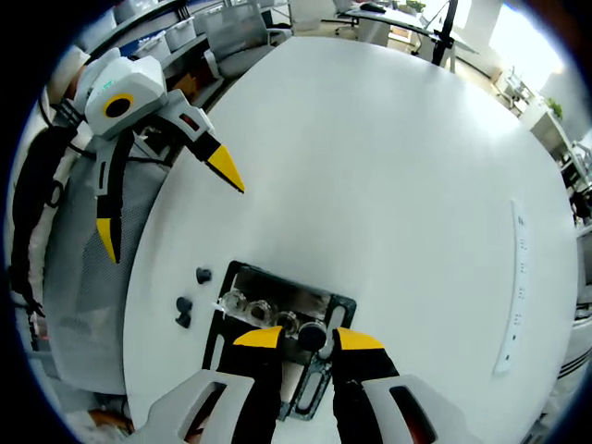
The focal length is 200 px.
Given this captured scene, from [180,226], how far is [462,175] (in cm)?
41.5

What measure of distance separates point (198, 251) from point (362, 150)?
24.6 cm

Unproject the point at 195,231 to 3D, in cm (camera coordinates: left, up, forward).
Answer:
(13.8, 0.4, 22.2)

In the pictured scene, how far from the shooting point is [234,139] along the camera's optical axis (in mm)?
257

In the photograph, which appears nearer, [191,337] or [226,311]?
[226,311]

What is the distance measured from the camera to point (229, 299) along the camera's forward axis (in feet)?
0.488

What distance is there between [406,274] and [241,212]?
0.201 m

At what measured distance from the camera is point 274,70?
31.1 centimetres

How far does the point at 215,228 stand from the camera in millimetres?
221

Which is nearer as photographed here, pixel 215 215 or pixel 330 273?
pixel 330 273

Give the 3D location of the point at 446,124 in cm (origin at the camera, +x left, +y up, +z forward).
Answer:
(-26.1, 20.3, 24.8)

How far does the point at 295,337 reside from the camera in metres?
0.138

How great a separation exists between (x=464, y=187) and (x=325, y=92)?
275 millimetres

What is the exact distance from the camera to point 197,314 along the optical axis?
195 mm

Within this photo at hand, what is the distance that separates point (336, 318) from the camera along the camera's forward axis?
0.592 feet

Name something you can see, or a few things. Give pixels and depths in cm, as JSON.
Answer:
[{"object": "dark rubber stopper", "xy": [313, 339], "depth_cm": 12.0}]

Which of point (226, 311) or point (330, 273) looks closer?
point (226, 311)

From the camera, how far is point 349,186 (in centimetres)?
22.3
